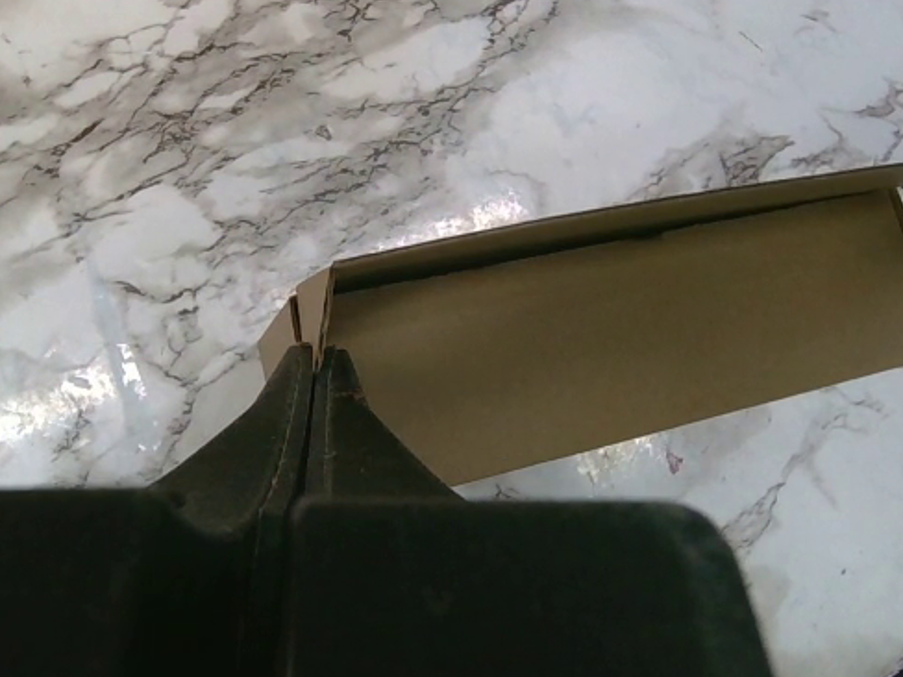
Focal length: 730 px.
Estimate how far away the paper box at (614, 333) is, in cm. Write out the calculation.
Actual span ≈ 5.6 cm
Edges: (590, 214), (635, 437)
Span in pixels = √((635 - 590)² + (437 - 214)²) = 227 px
Distance = focal length · actual span / span in pixels = 730 · 5.6 / 227 = 18.0 cm
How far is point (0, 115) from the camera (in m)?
0.252
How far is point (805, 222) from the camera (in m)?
0.198
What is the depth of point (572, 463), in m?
0.268
